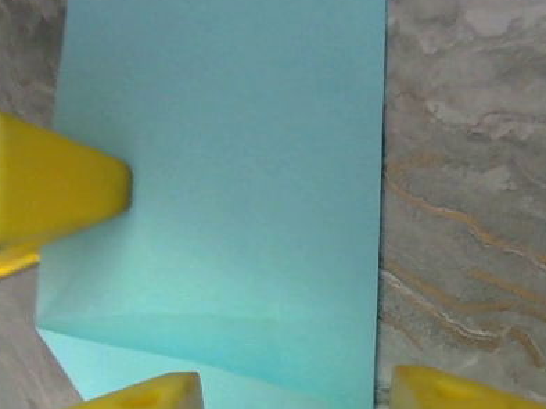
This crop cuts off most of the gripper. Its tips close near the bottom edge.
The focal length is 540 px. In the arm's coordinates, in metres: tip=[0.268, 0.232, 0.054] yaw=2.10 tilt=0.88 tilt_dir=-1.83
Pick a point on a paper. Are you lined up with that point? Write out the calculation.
Paper: pixel (239, 92)
Where the gripper would land if lowered vertically: (410, 362)
Offset right in the picture ≈ -0.049 m
Offset up in the picture ≈ 0.074 m
Picture right, in the arm's axes = (cos(yaw), sin(yaw)) = (cos(2.10), sin(2.10)) = (-0.505, 0.863)
Picture up, in the arm's axes = (-sin(yaw), cos(yaw)) = (-0.863, -0.505)
Move = offset right × picture right + offset up × picture up = -0.049 × (-0.505, 0.863) + 0.074 × (-0.863, -0.505) = (-0.039, -0.080) m
Goal = tip + move = (0.268, 0.232) + (-0.039, -0.080) = (0.229, 0.152) m
Distance to move = √((-0.039)² + (-0.080)²) = 0.089 m
Lined up (within 0.02 m)? 0.089 ≥ 0.02, so no
